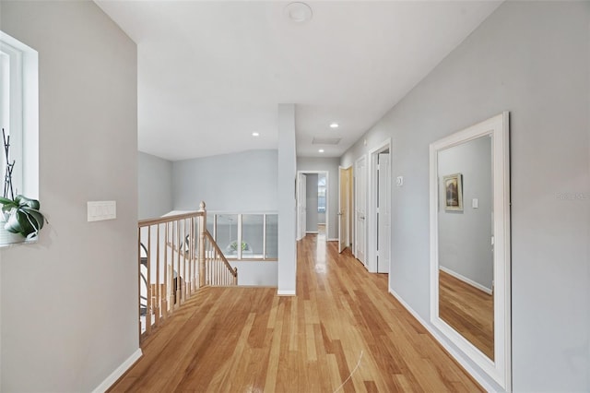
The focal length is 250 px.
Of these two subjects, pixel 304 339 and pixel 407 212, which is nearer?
pixel 304 339

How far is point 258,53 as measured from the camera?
6.89ft

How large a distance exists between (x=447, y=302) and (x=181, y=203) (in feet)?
22.5

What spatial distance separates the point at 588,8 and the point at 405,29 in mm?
934

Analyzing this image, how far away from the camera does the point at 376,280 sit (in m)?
3.88

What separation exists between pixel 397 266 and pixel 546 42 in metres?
2.53

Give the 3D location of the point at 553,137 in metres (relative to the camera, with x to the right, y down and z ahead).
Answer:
(1.26, -0.28, 1.24)

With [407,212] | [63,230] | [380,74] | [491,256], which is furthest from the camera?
[407,212]

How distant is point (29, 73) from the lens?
1.21 m

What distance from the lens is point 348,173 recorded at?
20.8 feet

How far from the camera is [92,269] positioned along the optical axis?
5.00 feet

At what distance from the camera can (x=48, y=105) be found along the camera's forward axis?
4.17 ft

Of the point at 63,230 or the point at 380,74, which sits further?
the point at 380,74

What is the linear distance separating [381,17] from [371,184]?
2828 millimetres

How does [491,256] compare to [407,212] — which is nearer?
[491,256]

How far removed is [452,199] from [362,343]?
1409mm

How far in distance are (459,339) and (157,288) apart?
259cm

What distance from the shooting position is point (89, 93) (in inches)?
59.4

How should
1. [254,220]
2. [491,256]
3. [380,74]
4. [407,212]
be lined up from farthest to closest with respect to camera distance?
[254,220] > [407,212] > [380,74] > [491,256]

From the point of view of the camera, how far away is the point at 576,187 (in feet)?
3.75

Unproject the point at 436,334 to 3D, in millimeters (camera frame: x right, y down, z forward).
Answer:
(1240, 1207, 2229)

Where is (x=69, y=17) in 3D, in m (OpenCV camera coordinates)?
(-1.22, -0.97, 1.38)

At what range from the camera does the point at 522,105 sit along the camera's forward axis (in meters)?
1.41
